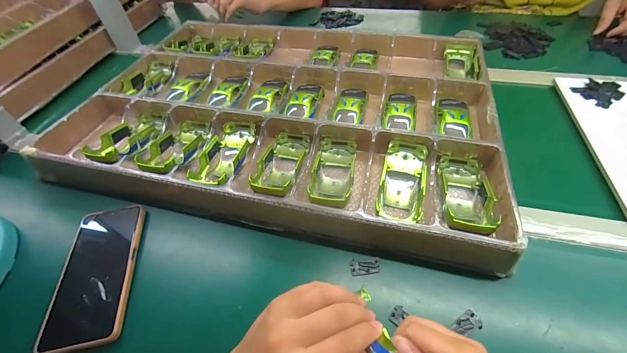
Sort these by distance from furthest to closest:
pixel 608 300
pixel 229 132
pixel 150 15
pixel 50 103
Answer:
pixel 150 15
pixel 50 103
pixel 229 132
pixel 608 300

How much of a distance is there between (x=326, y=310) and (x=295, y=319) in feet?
0.069

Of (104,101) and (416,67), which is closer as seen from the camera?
(104,101)

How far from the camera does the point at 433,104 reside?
458 millimetres

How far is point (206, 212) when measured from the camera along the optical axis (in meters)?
0.377

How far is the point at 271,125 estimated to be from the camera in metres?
0.431

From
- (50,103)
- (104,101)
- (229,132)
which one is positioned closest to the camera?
(229,132)

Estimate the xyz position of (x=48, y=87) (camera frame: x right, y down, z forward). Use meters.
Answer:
(-0.532, -0.179, 0.574)

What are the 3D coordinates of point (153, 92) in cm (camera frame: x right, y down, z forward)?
(-30.1, -15.9, 54.0)

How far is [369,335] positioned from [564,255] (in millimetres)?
283

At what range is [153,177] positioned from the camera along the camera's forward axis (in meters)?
0.362

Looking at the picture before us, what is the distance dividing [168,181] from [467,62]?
1.848 feet

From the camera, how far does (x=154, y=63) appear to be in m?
0.591

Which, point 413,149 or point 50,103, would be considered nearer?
point 413,149

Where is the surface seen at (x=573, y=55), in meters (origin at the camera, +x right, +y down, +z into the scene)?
(0.541, -0.251, 0.596)

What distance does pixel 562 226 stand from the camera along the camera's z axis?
342mm

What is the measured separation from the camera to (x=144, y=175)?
1.191 feet

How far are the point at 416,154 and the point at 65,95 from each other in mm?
708

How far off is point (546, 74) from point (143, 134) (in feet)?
2.364

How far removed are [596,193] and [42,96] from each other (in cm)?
94.8

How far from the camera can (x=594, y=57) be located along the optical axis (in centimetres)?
58.4

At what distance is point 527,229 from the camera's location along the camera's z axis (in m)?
0.348

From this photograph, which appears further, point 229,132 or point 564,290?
point 229,132
